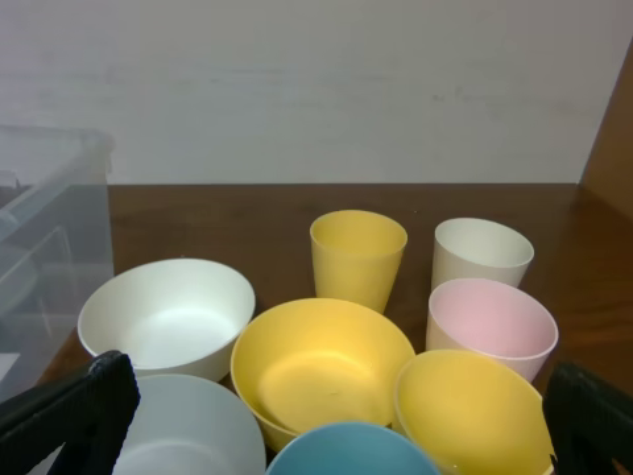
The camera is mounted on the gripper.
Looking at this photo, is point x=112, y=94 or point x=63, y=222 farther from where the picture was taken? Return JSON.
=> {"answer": "point x=112, y=94"}
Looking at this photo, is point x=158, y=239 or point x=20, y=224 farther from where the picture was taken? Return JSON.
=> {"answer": "point x=158, y=239"}
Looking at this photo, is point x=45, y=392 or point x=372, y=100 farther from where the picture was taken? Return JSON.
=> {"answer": "point x=372, y=100"}
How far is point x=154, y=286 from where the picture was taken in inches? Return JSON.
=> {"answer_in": 13.8}
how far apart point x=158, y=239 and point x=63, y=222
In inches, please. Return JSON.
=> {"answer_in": 6.8}
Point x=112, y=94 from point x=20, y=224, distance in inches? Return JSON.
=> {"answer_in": 13.5}
